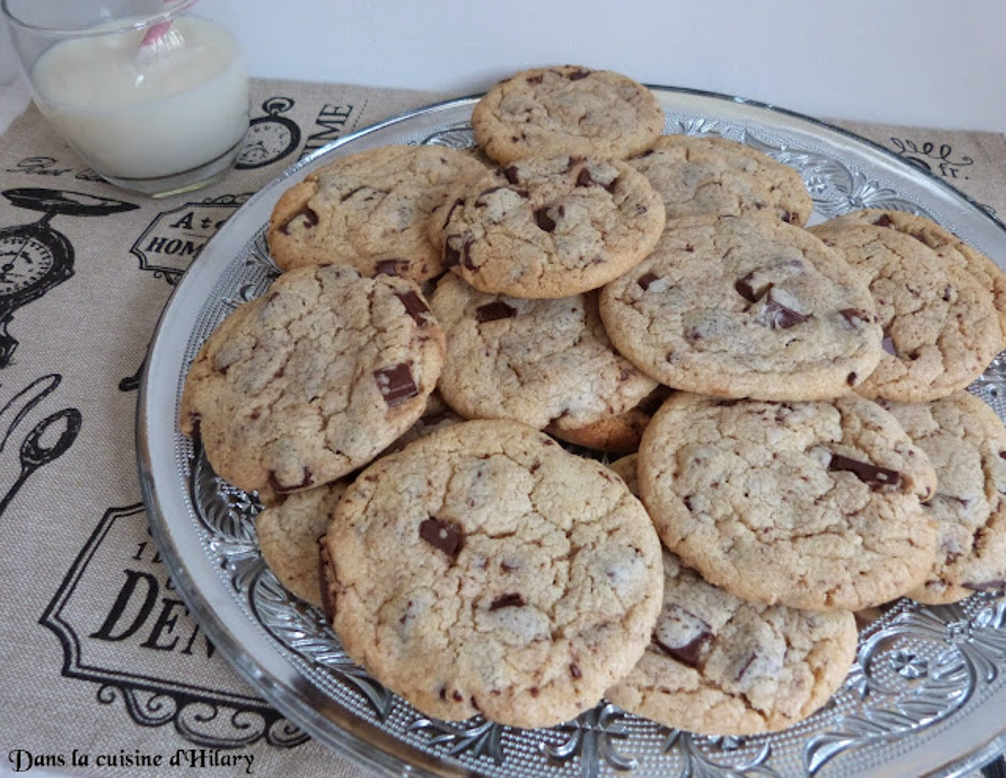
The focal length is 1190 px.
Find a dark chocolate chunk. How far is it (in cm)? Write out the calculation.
Position in the image: (866, 470)
Opposite edges: (832, 461), (899, 481)
Size in the image = sqrt((899 - 832)**2 + (481 - 461)**2) = 70 px
Actual size ~ 1.9 cm
Depth = focal length * actual size / size in the image = 1190 * 1.9 / 70 = 32.3 cm
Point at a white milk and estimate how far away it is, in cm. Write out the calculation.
Position in the image: (146, 99)
Opposite edges: (38, 99), (247, 99)
Size in the image = 247 - 38 = 209 px
Actual size ~ 7.7 cm
Depth = focal length * actual size / size in the image = 1190 * 7.7 / 209 = 43.8 cm
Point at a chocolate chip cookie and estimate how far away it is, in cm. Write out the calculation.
Position in the image: (492, 576)
Opposite edges: (326, 541), (659, 607)
Size in the image = sqrt((659 - 326)**2 + (607 - 541)**2) = 339 px
Actual size ~ 8.8 cm
Depth = focal length * actual size / size in the image = 1190 * 8.8 / 339 = 30.9 cm
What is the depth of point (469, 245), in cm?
35.8
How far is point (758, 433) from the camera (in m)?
0.332
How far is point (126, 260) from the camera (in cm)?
44.0
